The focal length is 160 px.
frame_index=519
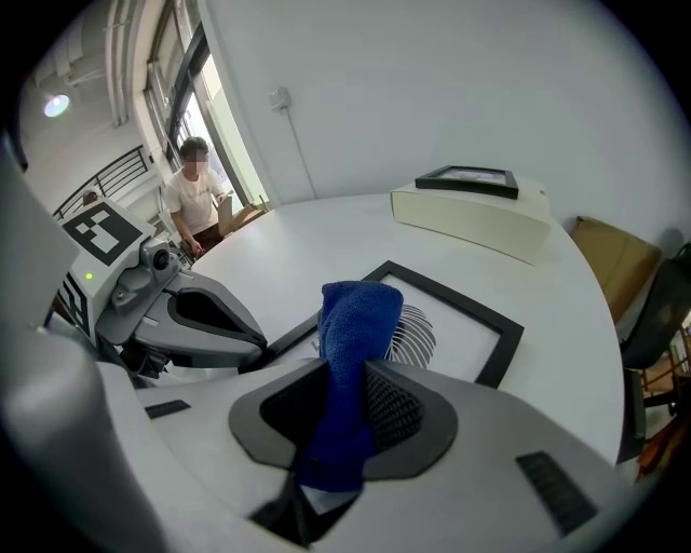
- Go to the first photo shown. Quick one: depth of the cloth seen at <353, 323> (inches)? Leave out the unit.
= 4.3
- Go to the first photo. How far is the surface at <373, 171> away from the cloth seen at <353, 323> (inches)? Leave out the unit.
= 23.8
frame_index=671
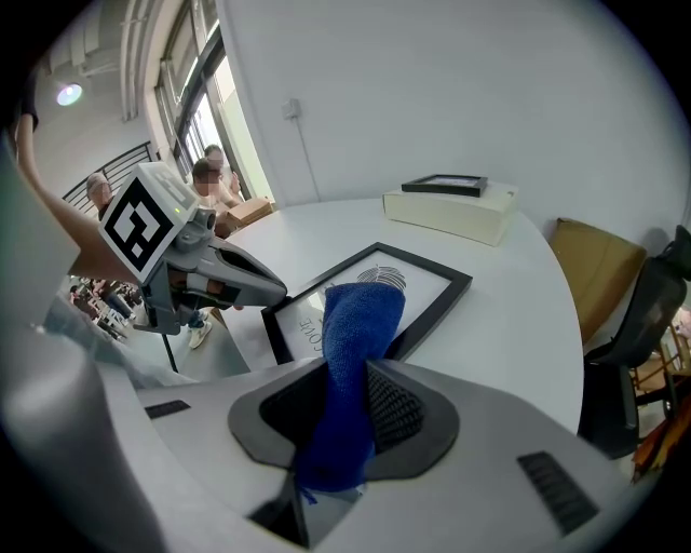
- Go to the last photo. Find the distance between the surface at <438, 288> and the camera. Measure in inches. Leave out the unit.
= 6.2
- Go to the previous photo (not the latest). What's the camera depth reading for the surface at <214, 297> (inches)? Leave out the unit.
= 5.0
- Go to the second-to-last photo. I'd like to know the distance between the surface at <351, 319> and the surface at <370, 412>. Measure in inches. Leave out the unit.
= 2.5
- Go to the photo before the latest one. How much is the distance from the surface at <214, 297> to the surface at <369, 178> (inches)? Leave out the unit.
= 24.5
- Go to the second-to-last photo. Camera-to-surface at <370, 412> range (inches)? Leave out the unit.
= 3.4
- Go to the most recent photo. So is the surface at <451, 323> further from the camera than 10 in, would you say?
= no
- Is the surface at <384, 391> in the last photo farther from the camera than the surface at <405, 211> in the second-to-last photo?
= no
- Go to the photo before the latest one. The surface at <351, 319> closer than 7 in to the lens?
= yes
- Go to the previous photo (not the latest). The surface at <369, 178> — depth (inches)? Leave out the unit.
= 22.1
